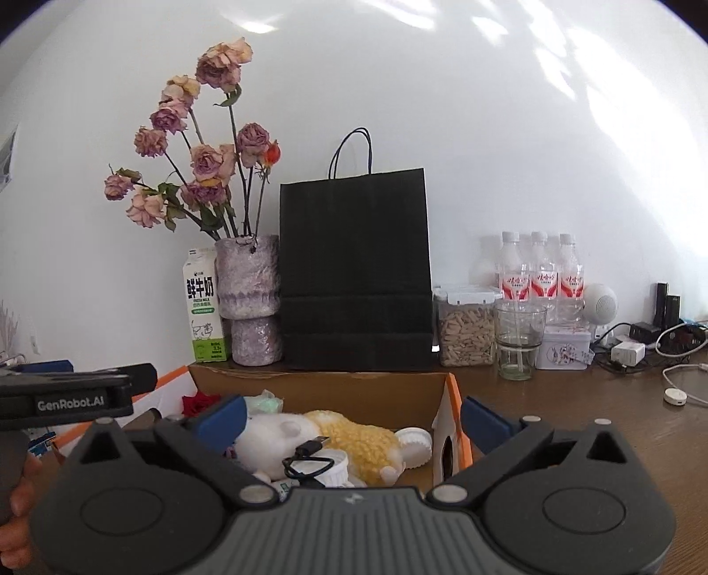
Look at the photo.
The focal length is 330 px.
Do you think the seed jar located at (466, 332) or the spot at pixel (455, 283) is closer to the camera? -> the seed jar located at (466, 332)
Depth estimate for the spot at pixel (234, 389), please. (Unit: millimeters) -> 381 mm
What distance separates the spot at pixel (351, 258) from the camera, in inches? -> 20.8 in
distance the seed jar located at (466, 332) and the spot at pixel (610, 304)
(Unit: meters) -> 0.314 m
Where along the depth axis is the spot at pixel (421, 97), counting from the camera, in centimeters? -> 53.8 cm
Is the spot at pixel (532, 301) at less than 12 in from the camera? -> no
